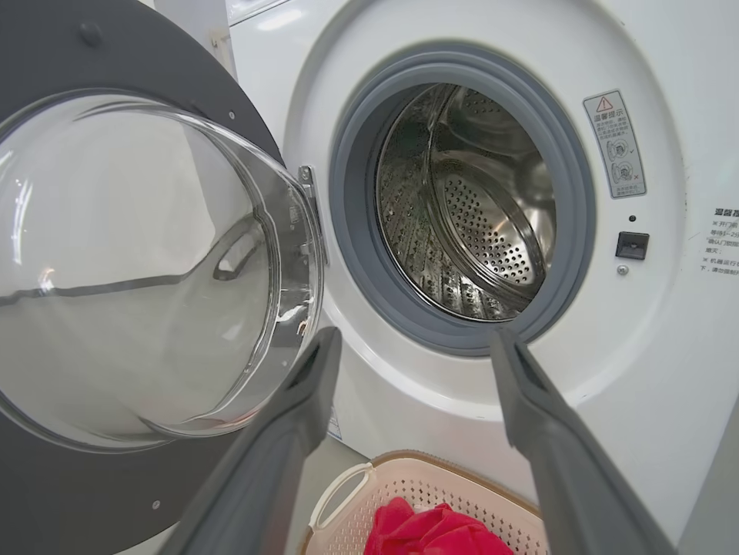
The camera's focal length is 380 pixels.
Q1. Estimate the distance between the camera and the point at [324, 188]. Report lengths in centimetres.
A1. 54.5 centimeters

Q2. Estimate how far from the lens the point at [738, 64] is. Report lengths in centimetres.
A2. 21.7 centimeters

Q3. Is the point at [351, 439] more distant from the camera than 200 centimeters? True or false?
A3. false

Q4. Tell me if the point at [719, 159] is nearer to the camera than 12 centimeters. True or false?
A4. false

